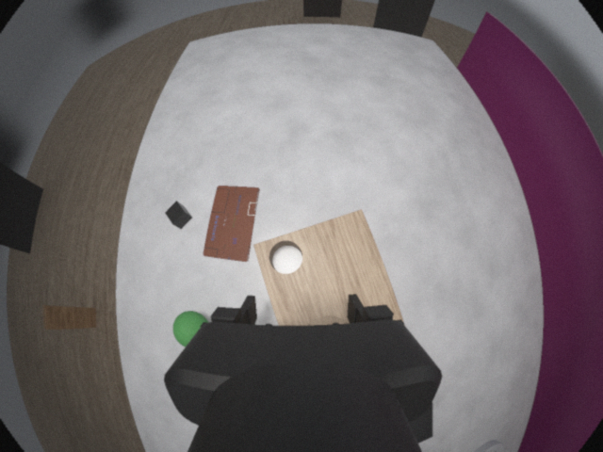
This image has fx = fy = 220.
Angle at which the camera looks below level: 74°
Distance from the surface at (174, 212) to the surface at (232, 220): 6.8 cm
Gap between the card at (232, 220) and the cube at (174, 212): 2.3 cm
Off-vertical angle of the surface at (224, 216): 90°
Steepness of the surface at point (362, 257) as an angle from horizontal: 0°
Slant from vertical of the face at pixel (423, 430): 90°
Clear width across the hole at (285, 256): 3.1 cm
